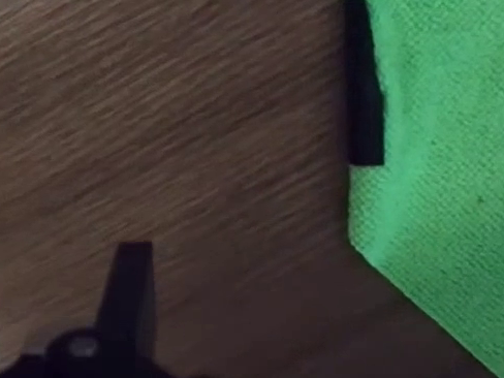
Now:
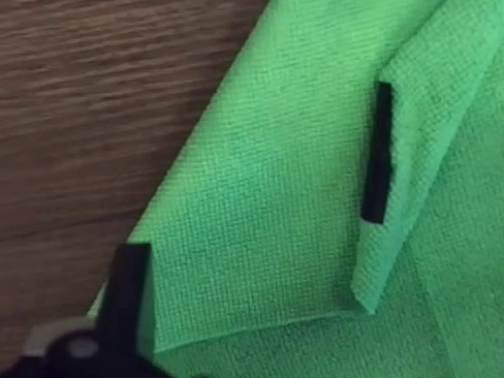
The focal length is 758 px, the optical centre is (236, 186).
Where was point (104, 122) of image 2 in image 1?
[283, 242]
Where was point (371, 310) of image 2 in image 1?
out of view
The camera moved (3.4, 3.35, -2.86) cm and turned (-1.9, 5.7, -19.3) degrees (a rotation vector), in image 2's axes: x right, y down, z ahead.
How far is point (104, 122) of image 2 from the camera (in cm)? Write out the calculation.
Same point in image 1: (283, 242)
Lens distortion: small
With the camera's turn undone = (283, 242) rotated by (1.9, -5.7, 19.3) degrees = (192, 217)
Disparity in y = 217 − 122 = 95 px
Pixels from centre = 217 − 186 = 31 px
Depth = (focal length × move down − pixels from centre × move ahead) / disparity = (758 × 3.35 − 31 × (-2.86)) / 95 = (2539.3 − (-88.66)) / 95 = 2627.96 / 95 = 27.7 cm
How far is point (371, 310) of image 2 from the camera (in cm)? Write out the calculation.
Same point in image 1: out of view, so can't triangulate
Estimated depth ≈ 30.0 cm
